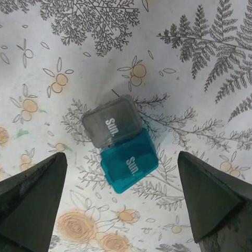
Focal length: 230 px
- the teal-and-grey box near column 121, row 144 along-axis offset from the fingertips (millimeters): 13
